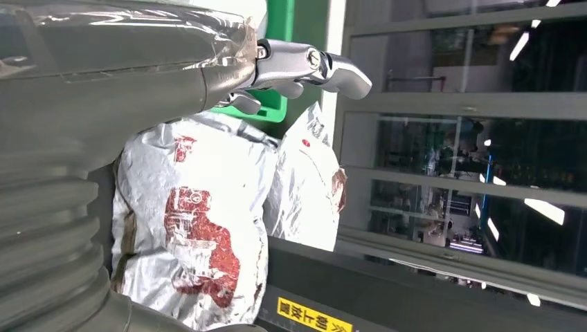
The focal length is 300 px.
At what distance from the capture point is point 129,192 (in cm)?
30.5
